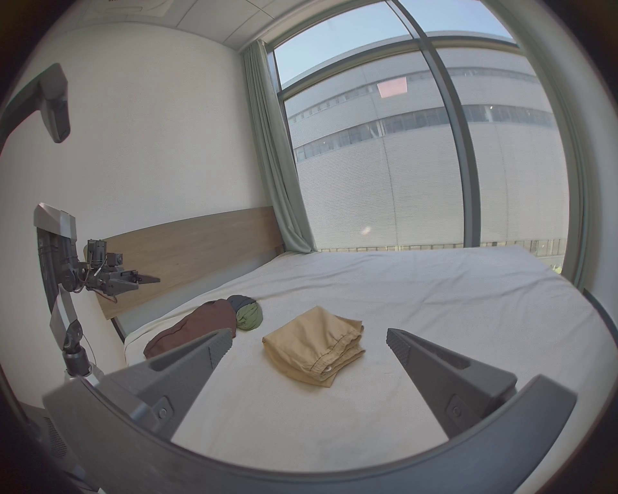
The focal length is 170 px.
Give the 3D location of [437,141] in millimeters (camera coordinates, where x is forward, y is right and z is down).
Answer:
(889, 936, -773)

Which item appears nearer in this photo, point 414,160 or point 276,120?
point 414,160

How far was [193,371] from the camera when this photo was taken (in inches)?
2.04

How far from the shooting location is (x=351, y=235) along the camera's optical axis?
1.42 meters

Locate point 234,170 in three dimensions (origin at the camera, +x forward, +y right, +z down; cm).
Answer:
(126.8, -62.3, -65.7)

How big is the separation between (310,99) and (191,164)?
3.933 ft

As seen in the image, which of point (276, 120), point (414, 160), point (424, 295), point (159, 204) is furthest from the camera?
point (276, 120)

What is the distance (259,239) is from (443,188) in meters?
1.52

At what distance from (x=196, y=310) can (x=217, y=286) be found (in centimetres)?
45.9

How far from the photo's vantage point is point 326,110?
1206 millimetres

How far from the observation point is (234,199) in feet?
4.18

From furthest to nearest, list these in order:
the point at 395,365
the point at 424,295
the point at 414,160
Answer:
the point at 414,160, the point at 424,295, the point at 395,365

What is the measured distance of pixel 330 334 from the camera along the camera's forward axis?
42.5 cm

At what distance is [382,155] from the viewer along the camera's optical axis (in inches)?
44.00

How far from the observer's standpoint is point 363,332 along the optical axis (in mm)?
464

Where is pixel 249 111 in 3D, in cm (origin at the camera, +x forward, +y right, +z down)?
(137.6, -59.8, -141.1)

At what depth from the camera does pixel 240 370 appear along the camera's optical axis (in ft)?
1.28

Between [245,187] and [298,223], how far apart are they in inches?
22.40

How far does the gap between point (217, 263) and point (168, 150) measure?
2.832 ft

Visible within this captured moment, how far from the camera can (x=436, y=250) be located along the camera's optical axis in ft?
3.12

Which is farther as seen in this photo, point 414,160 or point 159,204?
point 414,160

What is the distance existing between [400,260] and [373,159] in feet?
2.65

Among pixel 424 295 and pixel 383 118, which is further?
pixel 383 118
